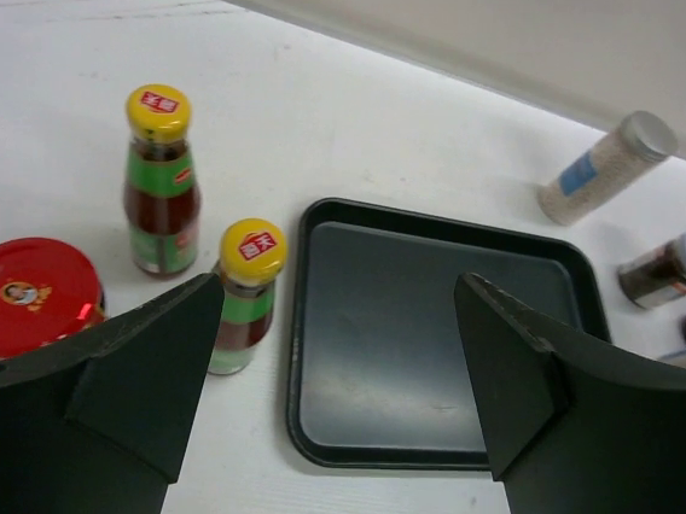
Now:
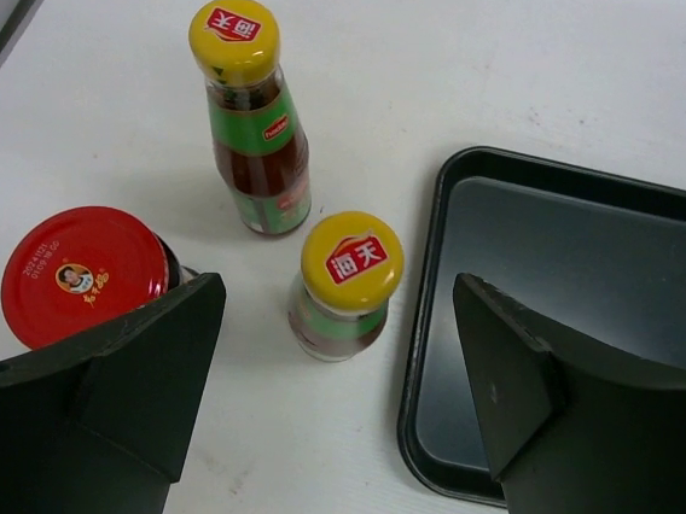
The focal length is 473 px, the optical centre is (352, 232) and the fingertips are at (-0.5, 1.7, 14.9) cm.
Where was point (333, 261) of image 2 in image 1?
[242, 247]
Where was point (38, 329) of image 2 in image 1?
out of view
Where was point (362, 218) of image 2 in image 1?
[258, 221]
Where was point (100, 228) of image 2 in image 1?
[41, 253]
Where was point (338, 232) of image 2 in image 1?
[243, 231]
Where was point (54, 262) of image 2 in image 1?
out of view
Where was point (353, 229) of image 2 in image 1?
[253, 228]
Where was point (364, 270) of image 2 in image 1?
[263, 252]
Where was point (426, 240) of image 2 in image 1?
[295, 271]
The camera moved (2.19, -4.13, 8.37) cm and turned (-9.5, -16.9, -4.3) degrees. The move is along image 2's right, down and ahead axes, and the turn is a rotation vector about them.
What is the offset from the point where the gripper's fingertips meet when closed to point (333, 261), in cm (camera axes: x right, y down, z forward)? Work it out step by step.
In image 1: (242, 247)
Lens distortion: small
Corrected for the turn = (242, 247) rotated by (9.5, 16.9, 4.3) degrees = (385, 165)
Disparity in y = 165 - 261 = -96 px
Pixels from centre = 165 - 232 = -67 px
Depth = (focal length * move down - pixels from centre * move ahead) / disparity = (473 * (-4.13) - (-67) * 8.37) / (-96) = (-1953.49 - (-560.79)) / (-96) = -1392.7 / (-96) = 14.5 cm
Right of the camera = (x - centre x) * depth / focal length = (333 - 352) * 14.5 / 473 = -0.6 cm
Down from the camera = (y - centre y) * depth / focal length = (261 - 232) * 14.5 / 473 = 0.9 cm
From the fingertips = (right, down, depth) - fingertips = (-0.6, 0.9, 14.5) - (-0.5, 1.7, 14.9) = (-0.1, -0.8, -0.4) cm
If I closed now, would that point be between the fingertips? yes
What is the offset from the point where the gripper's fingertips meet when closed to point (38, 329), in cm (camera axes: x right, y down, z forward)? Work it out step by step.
In image 1: out of view, so can't triangulate
Estimated depth ≈ 18.9 cm
Right of the camera ≈ -12.7 cm
Down from the camera ≈ 4.0 cm
From the fingertips = (right, down, depth) - fingertips = (-12.7, 4.0, 18.9) - (-0.5, 1.7, 14.9) = (-12.2, 2.3, 4.0) cm
If I closed now, would that point be between the fingertips? no
